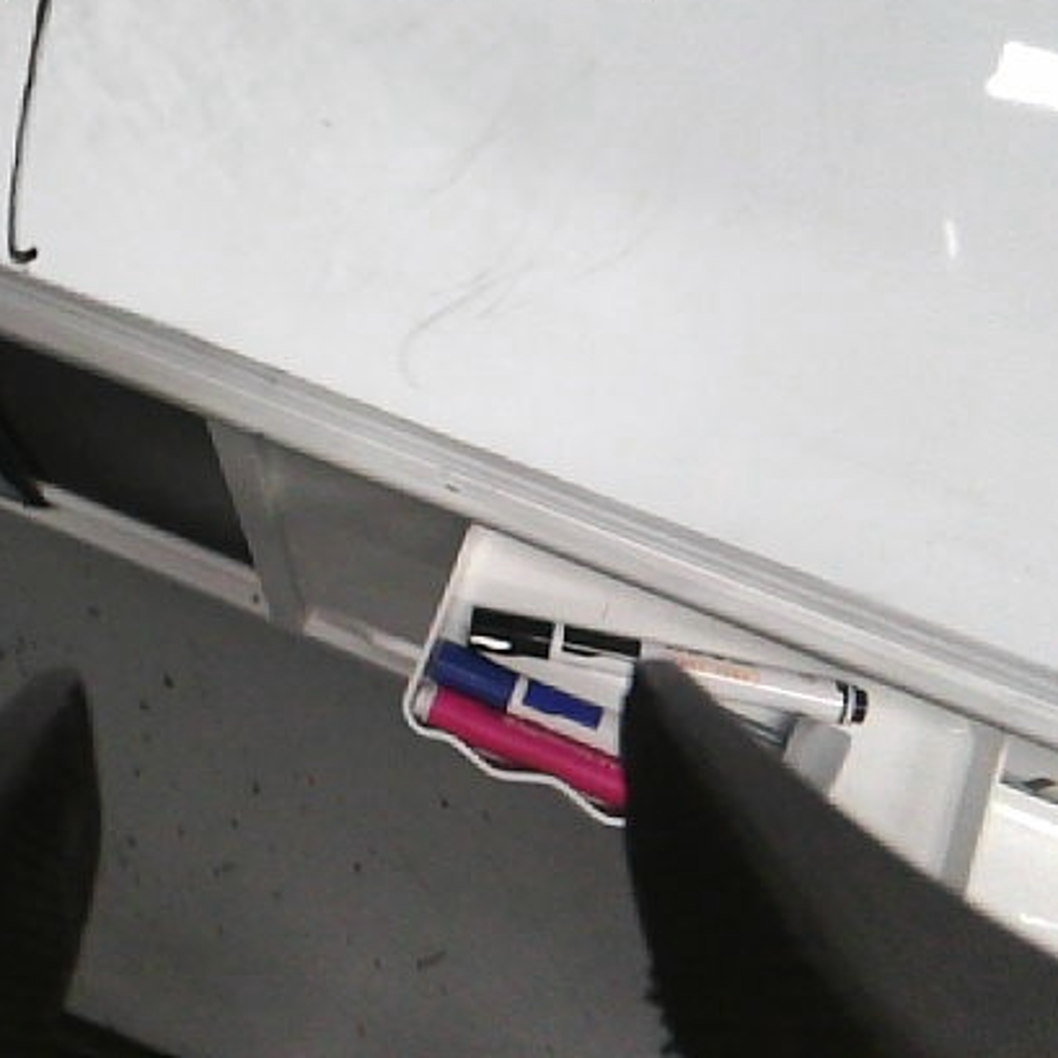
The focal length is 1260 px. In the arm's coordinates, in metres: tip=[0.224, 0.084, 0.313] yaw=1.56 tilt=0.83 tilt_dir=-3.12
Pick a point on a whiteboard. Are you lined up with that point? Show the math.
Whiteboard: at (769, 241)
Going straight down, the gripper lands at: (425, 1019)
Offset right in the picture ≈ 0.091 m
Offset up in the picture ≈ 0.137 m
Picture right, in the arm's axes = (cos(yaw), sin(yaw)) = (cos(1.56), sin(1.56)) = (0.011, 1.000)
Picture up, in the arm's axes = (-sin(yaw), cos(yaw)) = (-1.000, 0.011)
Move = offset right × picture right + offset up × picture up = 0.091 × (0.011, 1.000) + 0.137 × (-1.000, 0.011) = (-0.136, 0.093) m
Target = tip + move = (0.224, 0.084) + (-0.136, 0.093) = (0.088, 0.177) m
Length of the move = √((-0.136)² + 0.093²) = 0.165 m
Lined up (within 0.02 m)? 0.165 ≥ 0.02, so no
